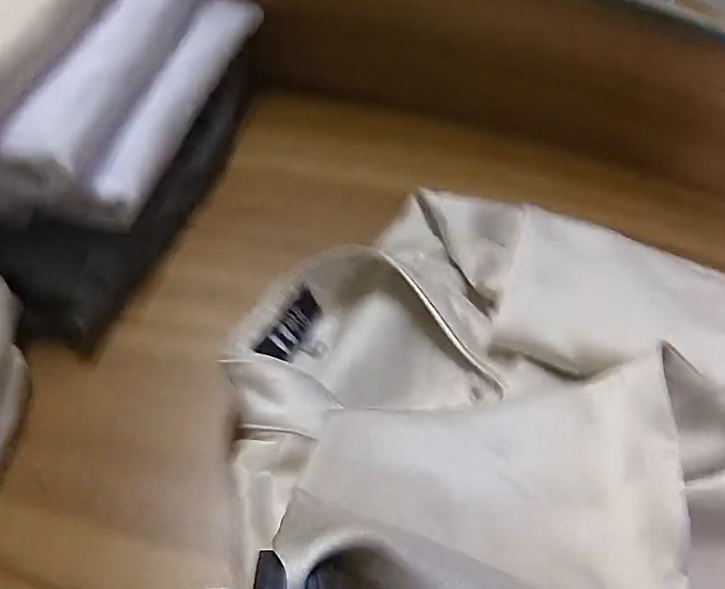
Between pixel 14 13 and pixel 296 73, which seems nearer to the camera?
pixel 14 13

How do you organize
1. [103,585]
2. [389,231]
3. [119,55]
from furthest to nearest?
[389,231] > [119,55] > [103,585]

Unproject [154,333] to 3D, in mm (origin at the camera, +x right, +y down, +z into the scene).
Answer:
(-120, 20, 368)

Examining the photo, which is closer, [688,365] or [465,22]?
[688,365]

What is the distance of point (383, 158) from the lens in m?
0.490

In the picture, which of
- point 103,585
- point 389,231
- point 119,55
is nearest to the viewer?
point 103,585

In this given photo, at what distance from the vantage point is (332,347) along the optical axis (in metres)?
0.362

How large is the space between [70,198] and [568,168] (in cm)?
37.2

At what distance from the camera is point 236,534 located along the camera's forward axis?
11.54 inches

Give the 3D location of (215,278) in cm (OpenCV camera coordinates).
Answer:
(-8.9, -1.1, 39.6)

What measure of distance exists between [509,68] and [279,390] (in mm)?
334

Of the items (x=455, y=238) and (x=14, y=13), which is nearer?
(x=14, y=13)

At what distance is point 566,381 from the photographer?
1.193ft

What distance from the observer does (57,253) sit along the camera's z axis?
1.138ft

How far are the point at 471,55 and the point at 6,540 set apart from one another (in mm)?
457

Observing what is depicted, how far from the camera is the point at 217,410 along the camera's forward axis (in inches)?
13.41

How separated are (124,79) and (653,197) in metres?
0.410

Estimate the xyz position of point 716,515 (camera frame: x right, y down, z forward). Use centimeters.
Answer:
(21.1, 11.9, 33.0)

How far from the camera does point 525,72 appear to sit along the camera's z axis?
19.41 inches

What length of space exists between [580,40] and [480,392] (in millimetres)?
297

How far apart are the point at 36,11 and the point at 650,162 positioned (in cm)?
48.1

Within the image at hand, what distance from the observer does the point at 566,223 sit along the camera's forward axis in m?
0.433

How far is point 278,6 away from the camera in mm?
472
